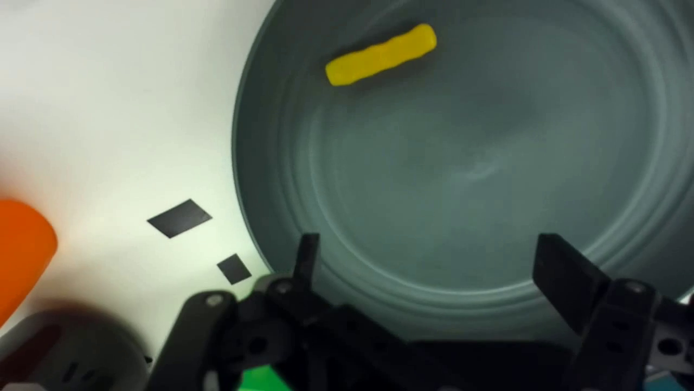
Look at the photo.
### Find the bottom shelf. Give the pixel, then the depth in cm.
I don't see the bottom shelf anywhere in the frame.

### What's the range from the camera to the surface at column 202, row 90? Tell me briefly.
The surface at column 202, row 90 is at a depth of 21.9 centimetres.

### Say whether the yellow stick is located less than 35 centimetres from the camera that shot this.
yep

